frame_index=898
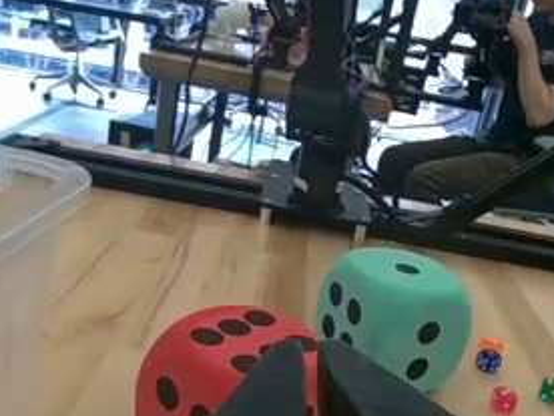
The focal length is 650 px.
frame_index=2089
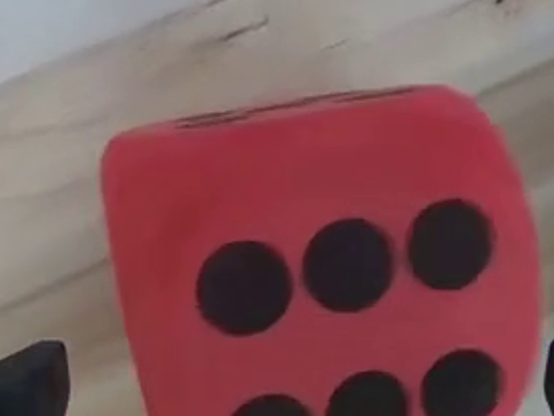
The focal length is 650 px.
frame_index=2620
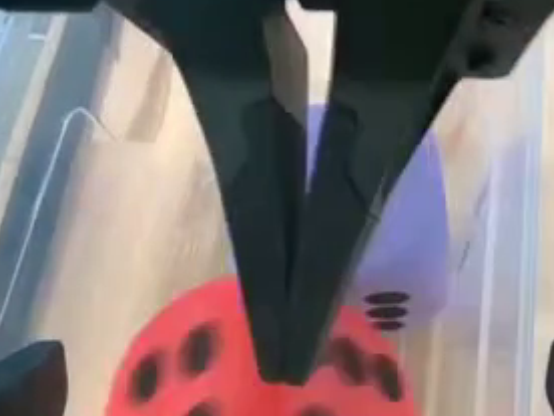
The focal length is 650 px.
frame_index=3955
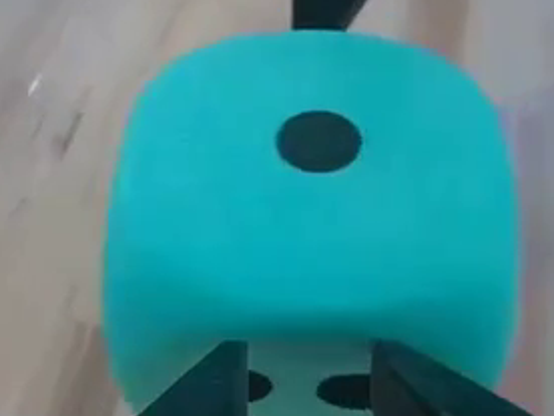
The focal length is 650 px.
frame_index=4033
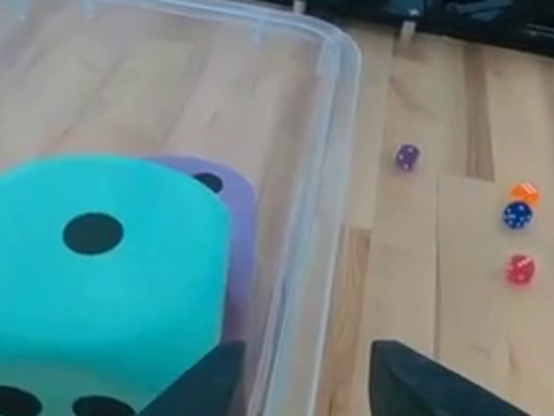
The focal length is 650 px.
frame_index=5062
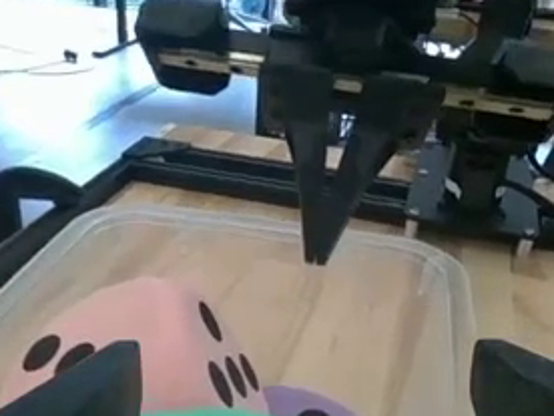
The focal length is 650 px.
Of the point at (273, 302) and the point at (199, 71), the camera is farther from the point at (273, 302).
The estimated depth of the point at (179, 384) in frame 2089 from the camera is 0.11 m.
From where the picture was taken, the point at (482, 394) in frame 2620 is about 0.29 m away.
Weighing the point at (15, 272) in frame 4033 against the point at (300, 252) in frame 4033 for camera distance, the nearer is the point at (15, 272) in frame 4033.
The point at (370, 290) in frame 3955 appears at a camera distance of 0.11 m.
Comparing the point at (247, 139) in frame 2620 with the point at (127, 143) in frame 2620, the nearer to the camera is the point at (247, 139) in frame 2620.
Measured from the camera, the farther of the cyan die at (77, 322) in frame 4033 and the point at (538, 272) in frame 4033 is the point at (538, 272) in frame 4033.
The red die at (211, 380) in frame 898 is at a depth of 0.29 m.
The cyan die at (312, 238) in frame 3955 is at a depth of 0.11 m.
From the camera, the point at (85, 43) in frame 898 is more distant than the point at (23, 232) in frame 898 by 4.15 m.
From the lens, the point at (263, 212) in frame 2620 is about 0.11 m away.
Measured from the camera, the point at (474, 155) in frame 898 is 2.35 m away.
